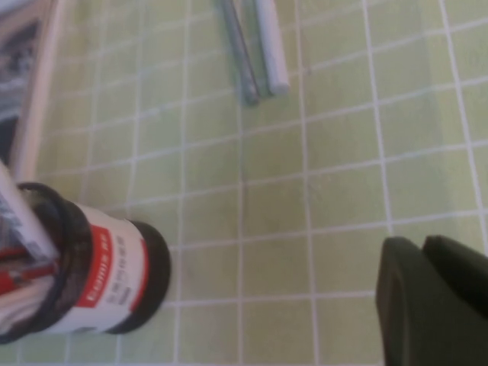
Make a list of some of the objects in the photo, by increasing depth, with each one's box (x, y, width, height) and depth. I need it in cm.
white marker: [255, 0, 35, 95]; 32.1 cm
gray pen: [221, 0, 38, 104]; 33.2 cm

